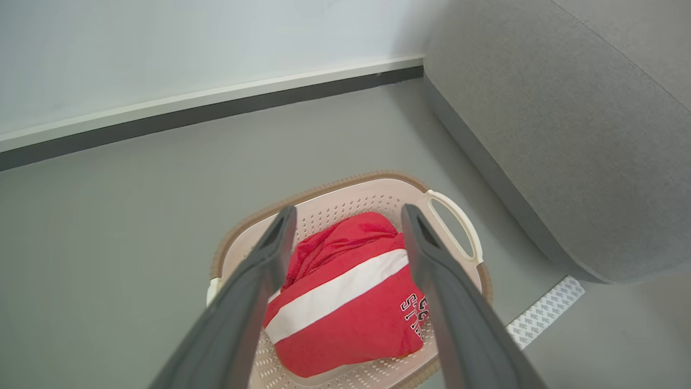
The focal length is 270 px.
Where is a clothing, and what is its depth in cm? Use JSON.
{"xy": [345, 292], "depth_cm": 32.4}
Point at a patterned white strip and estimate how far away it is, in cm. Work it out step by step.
Position in the image: (544, 310)
Opposite edges: (538, 300), (555, 321)
Size in pixels = √((555 − 538)² + (321 − 300)²) = 27 px
Actual size ≈ 4.1 cm
Depth = focal length × actual size ÷ size in pixels = 270 × 4.1 ÷ 27 = 41.0 cm
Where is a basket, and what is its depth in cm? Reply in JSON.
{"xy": [356, 198], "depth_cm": 38.0}
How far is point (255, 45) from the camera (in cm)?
46.6
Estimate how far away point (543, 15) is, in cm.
34.8
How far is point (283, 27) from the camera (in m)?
0.46
